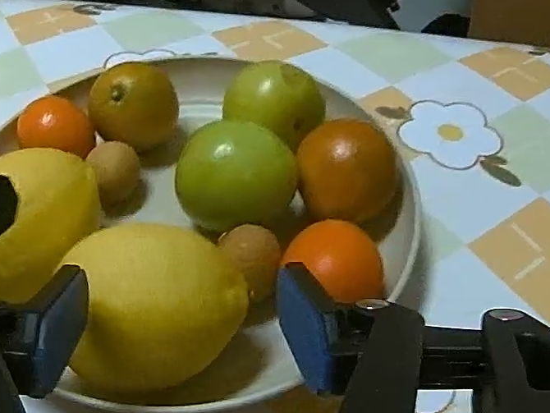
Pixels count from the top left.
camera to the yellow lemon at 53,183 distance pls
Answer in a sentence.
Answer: The distance from the camera to the yellow lemon at 53,183 comes out to 8.7 inches.
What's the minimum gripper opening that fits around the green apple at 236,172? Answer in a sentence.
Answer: For the green apple at 236,172, the width is 1.8 inches.
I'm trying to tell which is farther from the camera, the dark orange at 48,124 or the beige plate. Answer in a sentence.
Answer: Looking at the dark orange at 48,124 and the beige plate, the one further back is the dark orange.
